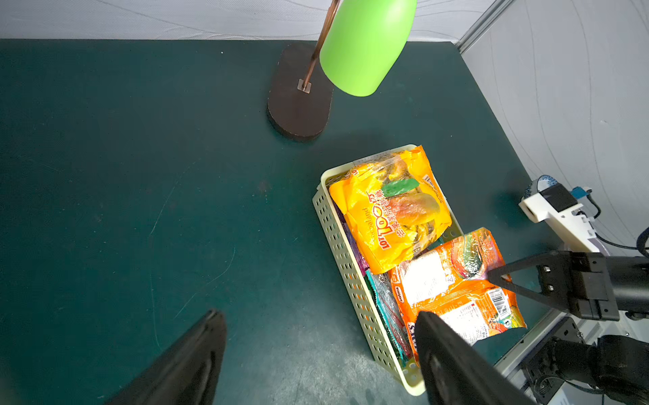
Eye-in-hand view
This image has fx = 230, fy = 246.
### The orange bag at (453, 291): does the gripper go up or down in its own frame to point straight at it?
Down

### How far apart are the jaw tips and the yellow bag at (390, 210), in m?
Around 0.241 m

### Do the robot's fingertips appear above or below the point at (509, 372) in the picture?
Above

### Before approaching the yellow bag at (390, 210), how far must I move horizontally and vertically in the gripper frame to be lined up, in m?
0.096 m right / 0.070 m down

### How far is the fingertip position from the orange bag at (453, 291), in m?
Around 0.290 m

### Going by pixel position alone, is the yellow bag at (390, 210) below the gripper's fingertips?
No

